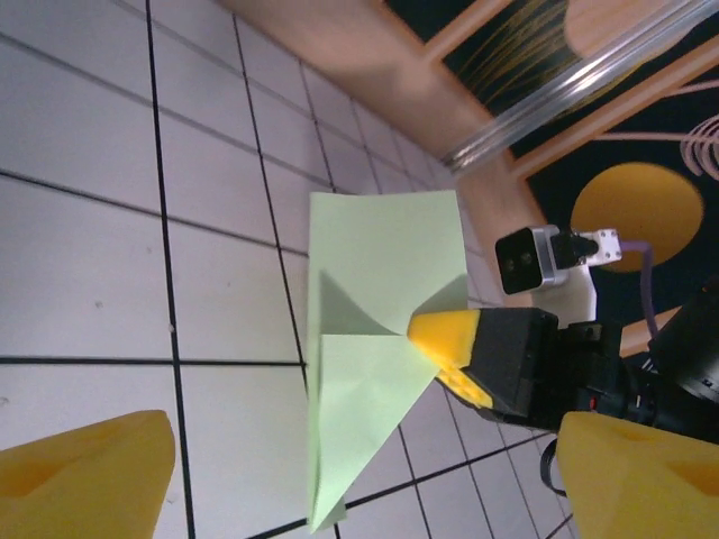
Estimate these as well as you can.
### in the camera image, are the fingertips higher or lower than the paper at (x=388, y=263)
Lower.

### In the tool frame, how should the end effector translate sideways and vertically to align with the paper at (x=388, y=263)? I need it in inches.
0.6 in right / 1.7 in down.

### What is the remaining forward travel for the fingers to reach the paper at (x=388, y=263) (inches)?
6.9 in.

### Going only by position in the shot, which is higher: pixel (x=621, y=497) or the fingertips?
The fingertips.

